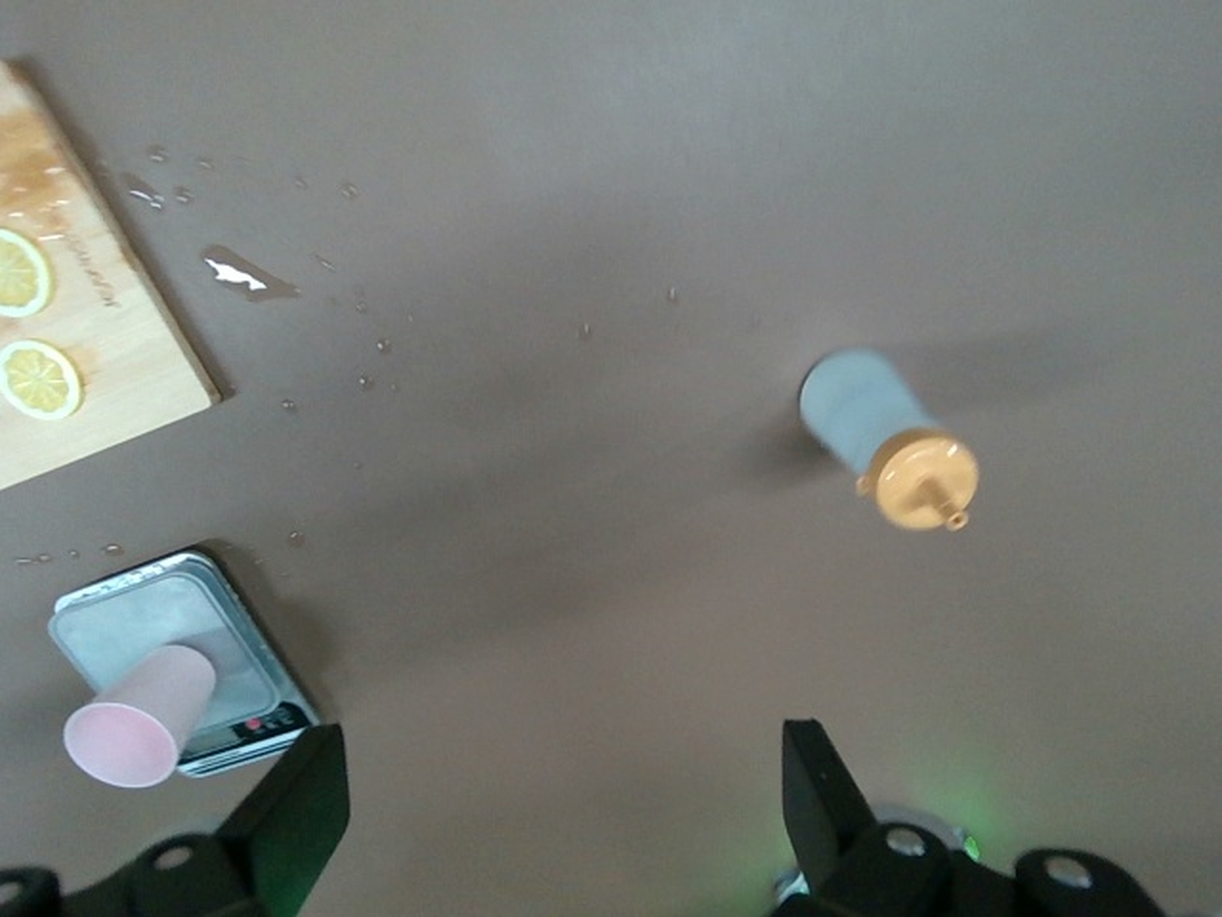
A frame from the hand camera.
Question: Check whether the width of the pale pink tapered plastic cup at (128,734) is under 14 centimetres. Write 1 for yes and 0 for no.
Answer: 1

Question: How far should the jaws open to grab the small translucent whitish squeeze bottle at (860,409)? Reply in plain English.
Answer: The small translucent whitish squeeze bottle at (860,409) has a width of 5.5 centimetres.

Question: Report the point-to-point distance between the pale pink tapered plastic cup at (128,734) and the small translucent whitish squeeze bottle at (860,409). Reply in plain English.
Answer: The distance from the pale pink tapered plastic cup at (128,734) to the small translucent whitish squeeze bottle at (860,409) is 54.4 centimetres.

